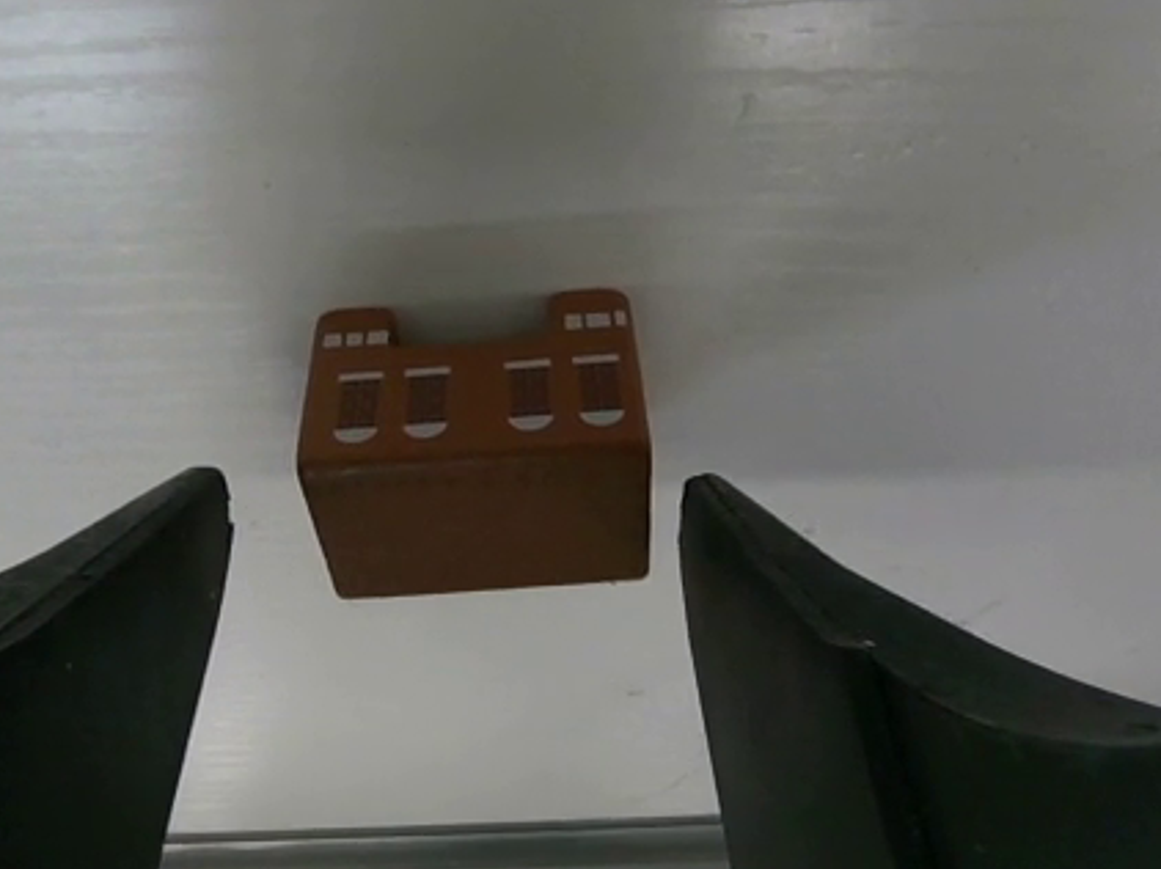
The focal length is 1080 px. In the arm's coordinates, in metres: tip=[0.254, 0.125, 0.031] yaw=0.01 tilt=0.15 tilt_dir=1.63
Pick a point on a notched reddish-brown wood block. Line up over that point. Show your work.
Notched reddish-brown wood block: pixel (458, 463)
Going straight down, the gripper lands at: (449, 496)
Gap right in the image: about 0.002 m
Gap up in the image: about 0.014 m
Image right, in the arm's axes = (cos(yaw), sin(yaw)) = (cos(0.01), sin(0.01)) = (1.000, 0.010)
Image up, in the arm's axes = (-sin(yaw), cos(yaw)) = (-0.010, 1.000)
Move = gap right * image right + gap up * image up = 0.002 * (1.000, 0.010) + 0.014 * (-0.010, 1.000) = (0.002, 0.014) m
Goal = tip + move = (0.254, 0.125) + (0.002, 0.014) = (0.256, 0.139) m
Distance to move = sqrt(0.002^2 + 0.014^2) = 0.014 m
Already lined up (within 0.02 m)? 0.014 < 0.02, so yes
